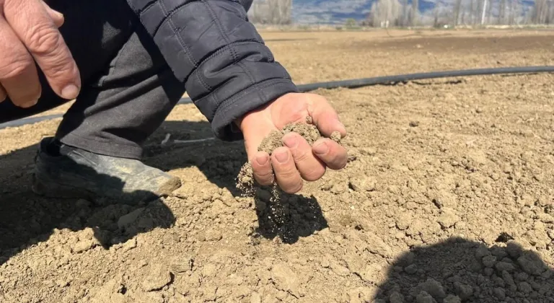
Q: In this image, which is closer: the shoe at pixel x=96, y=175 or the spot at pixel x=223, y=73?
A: The spot at pixel x=223, y=73
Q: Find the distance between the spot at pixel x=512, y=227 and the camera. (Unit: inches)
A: About 43.1 inches
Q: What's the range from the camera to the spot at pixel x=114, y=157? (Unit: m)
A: About 1.223 meters
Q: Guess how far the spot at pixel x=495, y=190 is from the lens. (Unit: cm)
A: About 121.3 centimeters
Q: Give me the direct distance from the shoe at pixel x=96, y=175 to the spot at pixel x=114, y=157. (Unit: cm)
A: About 4.8 centimeters
